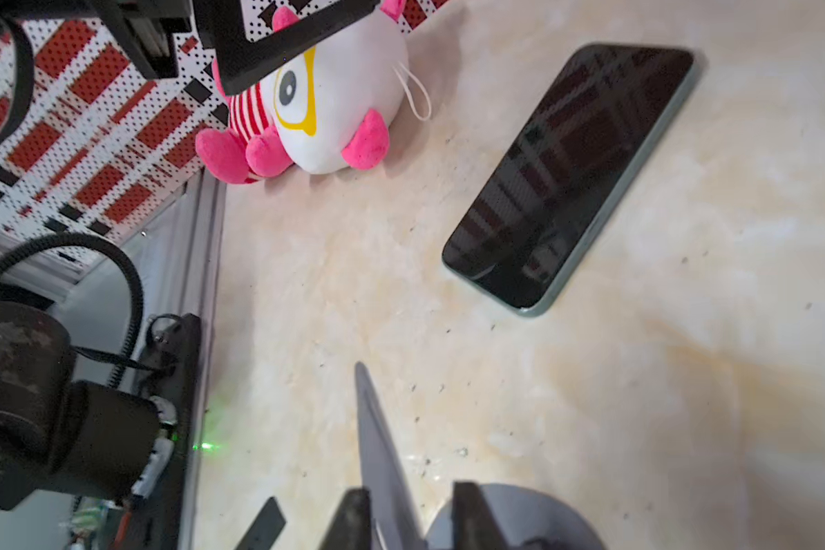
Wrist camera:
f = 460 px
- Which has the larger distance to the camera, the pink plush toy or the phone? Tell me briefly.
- The pink plush toy.
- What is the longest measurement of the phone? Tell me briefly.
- Best guess, 146 mm.
